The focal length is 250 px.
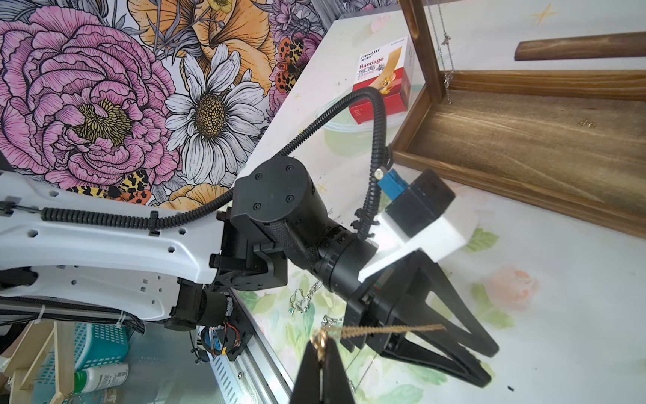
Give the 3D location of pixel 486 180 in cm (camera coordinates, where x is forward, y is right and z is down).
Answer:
(32.1, 20.6, -2.5)

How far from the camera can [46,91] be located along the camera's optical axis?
0.484m

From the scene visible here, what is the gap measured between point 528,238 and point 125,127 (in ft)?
2.545

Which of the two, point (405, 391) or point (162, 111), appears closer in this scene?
point (405, 391)

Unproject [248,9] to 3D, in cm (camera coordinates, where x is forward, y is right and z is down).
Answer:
(65.3, -19.2, -46.2)

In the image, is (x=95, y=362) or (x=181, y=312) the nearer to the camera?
(x=181, y=312)

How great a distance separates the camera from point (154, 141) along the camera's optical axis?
2.037 feet

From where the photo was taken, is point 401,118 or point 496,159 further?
point 401,118

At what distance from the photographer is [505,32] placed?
0.418 m

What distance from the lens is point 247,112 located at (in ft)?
2.433

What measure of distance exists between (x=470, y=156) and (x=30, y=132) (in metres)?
0.796

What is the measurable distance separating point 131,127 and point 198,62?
215 mm

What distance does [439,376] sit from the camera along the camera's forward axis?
0.293 metres

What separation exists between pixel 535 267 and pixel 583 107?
19.5cm

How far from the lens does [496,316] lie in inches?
11.24

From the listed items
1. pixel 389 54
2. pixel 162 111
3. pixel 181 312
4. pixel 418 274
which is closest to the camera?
pixel 418 274

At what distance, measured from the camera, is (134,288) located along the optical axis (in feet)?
1.111

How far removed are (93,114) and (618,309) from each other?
2.845 feet

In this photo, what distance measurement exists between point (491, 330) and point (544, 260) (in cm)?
9.4

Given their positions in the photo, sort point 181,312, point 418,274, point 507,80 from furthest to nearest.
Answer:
point 181,312 → point 507,80 → point 418,274

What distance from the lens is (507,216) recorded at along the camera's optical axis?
0.317 metres

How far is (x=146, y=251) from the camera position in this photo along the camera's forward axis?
0.229 metres

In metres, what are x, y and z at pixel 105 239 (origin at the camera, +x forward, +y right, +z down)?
(0.218, -0.190, 0.030)
